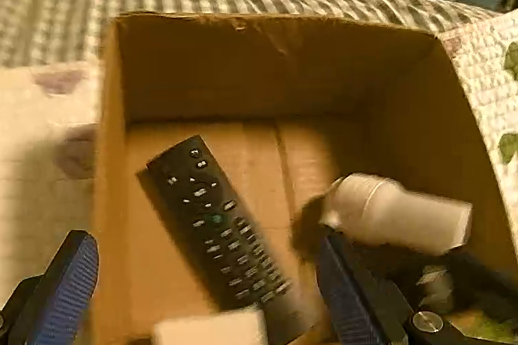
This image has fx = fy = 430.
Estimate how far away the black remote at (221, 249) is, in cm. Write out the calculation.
Physical span ≈ 5.0 cm
Endpoints: (192, 268), (257, 227)
Span in the image = √((257 − 192)² + (268 − 227)²) = 77 px
Depth = focal length × physical span / span in the image = 430 × 5.0 / 77 = 27.9 cm
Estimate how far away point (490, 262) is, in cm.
20.1
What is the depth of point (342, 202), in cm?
26.5
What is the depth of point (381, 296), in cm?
8.4
